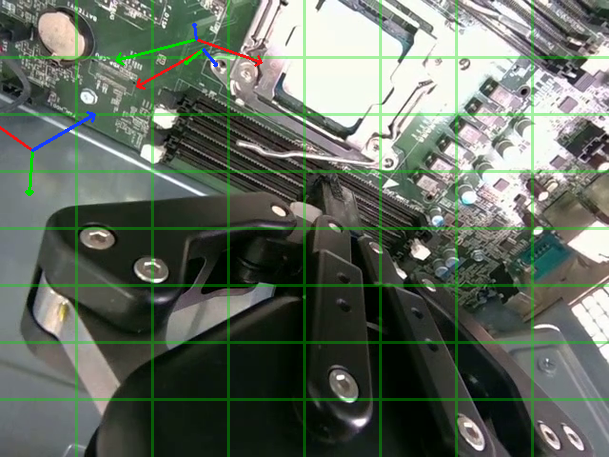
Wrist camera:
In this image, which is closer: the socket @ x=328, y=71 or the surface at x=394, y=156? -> The socket @ x=328, y=71
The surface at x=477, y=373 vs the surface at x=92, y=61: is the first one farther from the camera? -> No
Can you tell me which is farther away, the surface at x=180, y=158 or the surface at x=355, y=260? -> The surface at x=180, y=158
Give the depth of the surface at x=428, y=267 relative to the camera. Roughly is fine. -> 23 centimetres
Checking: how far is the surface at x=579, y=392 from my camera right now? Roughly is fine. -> 16 centimetres
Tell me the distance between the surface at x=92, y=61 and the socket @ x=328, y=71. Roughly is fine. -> 11 centimetres
